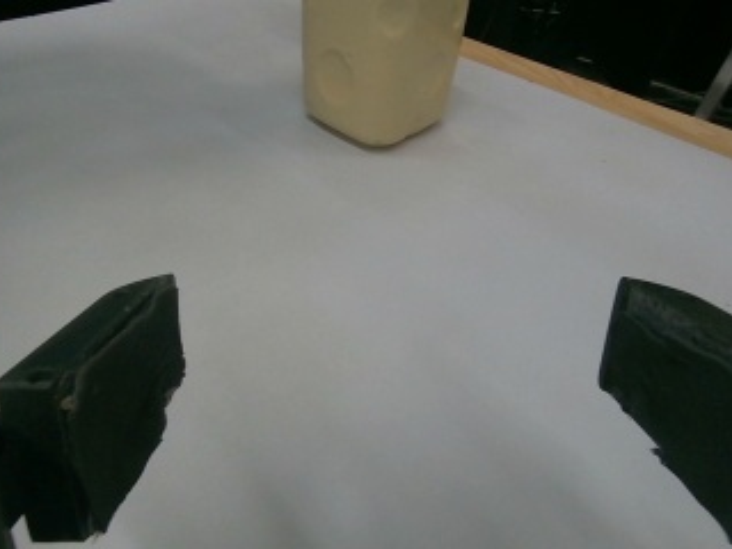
> Give the depth of the cup near (383,62) relative to the camera. Report lengths in millimetres.
About 279 mm from the camera.
> How much farther than the spot at (717,357) is the spot at (598,289) from the camera (millimetres)?
179 mm behind.
> Is it the case that the spot at (271,456) lies farther from the camera than the spot at (602,277)? (Y/N)
N
> What's the distance from my viewpoint to the spot at (538,312) (millimetres)?
It's roughly 234 mm from the lens.
